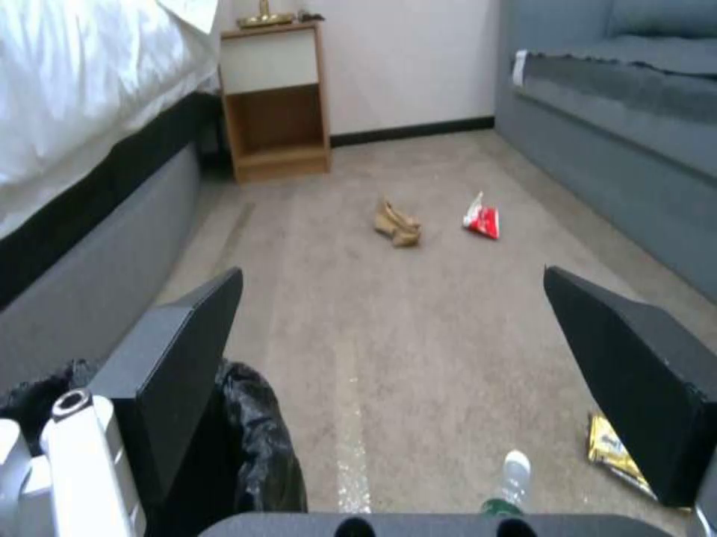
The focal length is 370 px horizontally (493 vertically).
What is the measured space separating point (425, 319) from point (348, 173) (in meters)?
0.862

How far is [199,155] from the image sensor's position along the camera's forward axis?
1.532 metres

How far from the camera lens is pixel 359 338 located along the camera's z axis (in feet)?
2.434

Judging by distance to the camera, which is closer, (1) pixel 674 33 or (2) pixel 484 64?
(1) pixel 674 33

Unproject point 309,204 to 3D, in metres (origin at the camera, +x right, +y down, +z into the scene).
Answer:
(-0.179, -0.179, 1.303)

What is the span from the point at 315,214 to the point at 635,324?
1.181 meters

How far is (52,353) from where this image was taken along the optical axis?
637 millimetres

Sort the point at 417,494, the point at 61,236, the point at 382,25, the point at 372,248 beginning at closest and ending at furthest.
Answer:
1. the point at 417,494
2. the point at 61,236
3. the point at 372,248
4. the point at 382,25

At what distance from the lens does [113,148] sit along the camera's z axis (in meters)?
0.824

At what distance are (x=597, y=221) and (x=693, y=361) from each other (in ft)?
3.657

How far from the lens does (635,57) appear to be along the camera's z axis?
2.986ft

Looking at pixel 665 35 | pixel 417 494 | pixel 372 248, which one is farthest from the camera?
pixel 665 35

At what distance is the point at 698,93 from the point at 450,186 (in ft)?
2.267

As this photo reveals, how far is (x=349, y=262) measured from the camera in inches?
38.44

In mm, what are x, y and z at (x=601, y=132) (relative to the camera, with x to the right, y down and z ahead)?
(649, -281, 979)

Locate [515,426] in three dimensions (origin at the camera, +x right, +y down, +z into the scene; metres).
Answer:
(0.237, 0.177, 0.556)

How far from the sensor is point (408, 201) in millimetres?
1248

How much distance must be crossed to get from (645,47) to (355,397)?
1.151 metres

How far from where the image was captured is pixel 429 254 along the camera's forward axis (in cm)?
96.7

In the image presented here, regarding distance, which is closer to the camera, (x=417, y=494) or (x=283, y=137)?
(x=417, y=494)

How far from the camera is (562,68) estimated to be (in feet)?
3.720

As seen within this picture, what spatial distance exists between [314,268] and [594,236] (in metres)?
0.740

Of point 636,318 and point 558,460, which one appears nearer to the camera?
point 636,318
